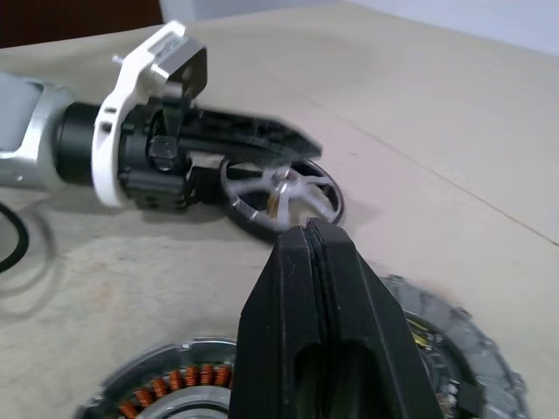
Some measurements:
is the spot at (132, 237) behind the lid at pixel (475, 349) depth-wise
yes
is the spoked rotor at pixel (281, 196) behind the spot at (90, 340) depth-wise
yes
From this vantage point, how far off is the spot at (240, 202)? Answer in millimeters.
210 millimeters
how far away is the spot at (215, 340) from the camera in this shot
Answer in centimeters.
14.3 centimeters
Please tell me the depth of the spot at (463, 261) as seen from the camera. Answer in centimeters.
20.2 centimeters
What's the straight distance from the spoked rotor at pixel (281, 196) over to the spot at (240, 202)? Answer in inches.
1.1 inches
